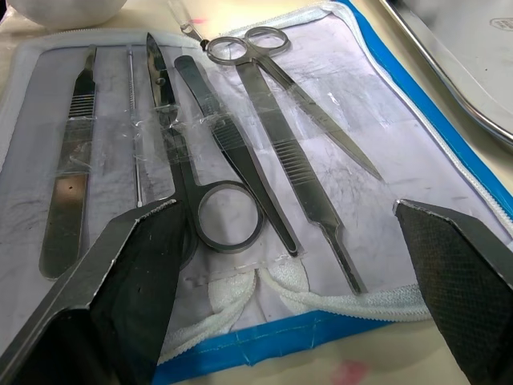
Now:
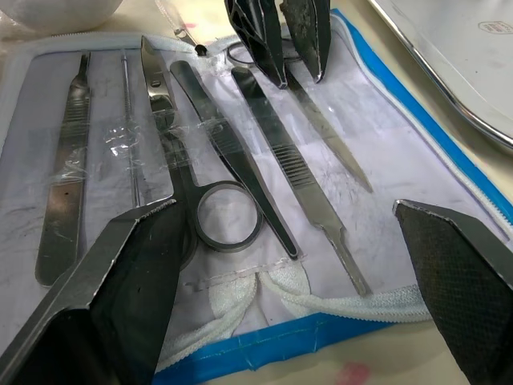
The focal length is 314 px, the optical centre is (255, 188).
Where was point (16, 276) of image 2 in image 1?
[20, 268]
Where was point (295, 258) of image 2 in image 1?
[295, 255]
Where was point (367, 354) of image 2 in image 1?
[365, 353]
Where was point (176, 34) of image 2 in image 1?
[182, 30]
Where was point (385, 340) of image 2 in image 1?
[384, 339]
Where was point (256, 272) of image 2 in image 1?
[256, 268]
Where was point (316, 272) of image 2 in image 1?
[315, 269]
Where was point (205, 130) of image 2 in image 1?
[208, 125]
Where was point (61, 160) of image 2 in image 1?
[66, 154]
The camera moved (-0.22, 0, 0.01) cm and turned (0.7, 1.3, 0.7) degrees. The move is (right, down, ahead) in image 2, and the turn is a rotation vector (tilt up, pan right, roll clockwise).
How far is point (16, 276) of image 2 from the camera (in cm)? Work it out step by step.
In image 1: (20, 268)
Lens distortion: small
Corrected for the turn = (20, 268) rotated by (-0.7, -1.3, -0.7) degrees = (9, 277)
Disparity in x = 9 - 16 = -7 px, too small to triangulate
Estimated depth ≈ 9.6 cm
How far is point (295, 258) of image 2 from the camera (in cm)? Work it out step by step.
In image 1: (295, 255)
Lens distortion: small
Corrected for the turn = (295, 255) rotated by (-0.7, -1.3, -0.7) degrees = (289, 258)
Disparity in x = 289 - 295 = -6 px, too small to triangulate
Estimated depth ≈ 10.1 cm
